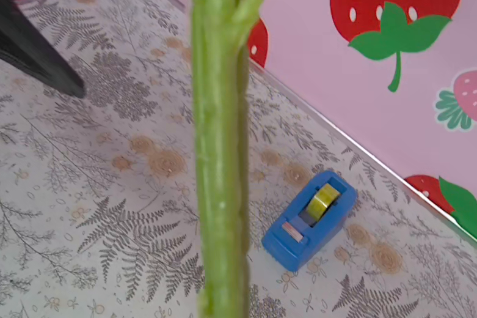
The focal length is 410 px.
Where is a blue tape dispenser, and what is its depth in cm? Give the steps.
Pixel: (315, 213)
Endpoints: (290, 203), (331, 238)
Size in the image = √((331 - 290)² + (238 - 203)²) = 54 px
Actual size ≈ 5.8 cm
Distance from the camera = focal length · actual size / size in the image = 410 · 5.8 / 54 = 44.0 cm
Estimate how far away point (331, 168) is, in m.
0.579
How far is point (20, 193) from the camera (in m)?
0.452
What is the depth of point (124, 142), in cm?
52.6
